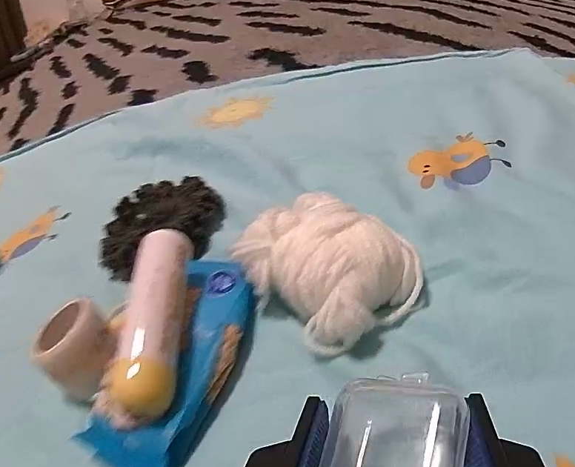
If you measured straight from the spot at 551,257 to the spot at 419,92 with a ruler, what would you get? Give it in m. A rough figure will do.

0.19

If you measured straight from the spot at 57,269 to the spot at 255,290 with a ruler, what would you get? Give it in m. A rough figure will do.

0.15

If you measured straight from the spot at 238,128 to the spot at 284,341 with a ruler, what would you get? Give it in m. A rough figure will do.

0.20

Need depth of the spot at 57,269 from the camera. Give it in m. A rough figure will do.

0.25

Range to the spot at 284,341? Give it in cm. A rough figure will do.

16

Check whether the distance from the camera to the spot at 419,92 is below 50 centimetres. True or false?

True.

